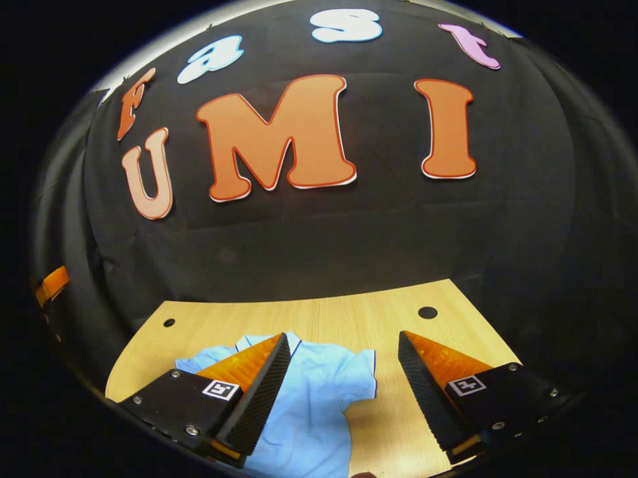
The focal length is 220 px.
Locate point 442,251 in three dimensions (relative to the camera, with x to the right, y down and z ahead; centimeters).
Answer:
(35.2, 3.8, 53.3)

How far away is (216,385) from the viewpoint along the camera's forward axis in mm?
65

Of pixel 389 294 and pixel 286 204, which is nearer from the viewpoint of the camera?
pixel 286 204

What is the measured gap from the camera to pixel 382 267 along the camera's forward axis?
56.6 centimetres

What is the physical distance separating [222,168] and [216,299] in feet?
1.633

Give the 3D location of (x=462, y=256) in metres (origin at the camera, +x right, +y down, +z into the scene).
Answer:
(0.432, 0.059, 0.539)

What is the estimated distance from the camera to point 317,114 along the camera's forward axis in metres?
0.371

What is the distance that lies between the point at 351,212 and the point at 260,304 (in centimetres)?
43.4

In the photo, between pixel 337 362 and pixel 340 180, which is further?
pixel 340 180

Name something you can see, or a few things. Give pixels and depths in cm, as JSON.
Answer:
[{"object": "black cloth wall", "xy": [377, 233], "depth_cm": 51.4}, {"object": "light blue shirt", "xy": [317, 392], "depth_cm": 30.0}, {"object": "desk", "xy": [323, 315], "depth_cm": 54.0}]

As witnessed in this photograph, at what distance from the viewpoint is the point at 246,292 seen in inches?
24.83

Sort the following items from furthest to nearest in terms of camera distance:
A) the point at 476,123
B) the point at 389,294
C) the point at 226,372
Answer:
the point at 389,294
the point at 476,123
the point at 226,372

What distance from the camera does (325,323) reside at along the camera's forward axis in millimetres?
505

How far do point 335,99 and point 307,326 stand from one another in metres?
0.605

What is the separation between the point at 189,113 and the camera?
36.5 centimetres

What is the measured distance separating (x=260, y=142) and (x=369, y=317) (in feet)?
1.749

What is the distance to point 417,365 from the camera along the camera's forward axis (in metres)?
0.092

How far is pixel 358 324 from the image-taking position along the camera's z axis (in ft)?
1.558
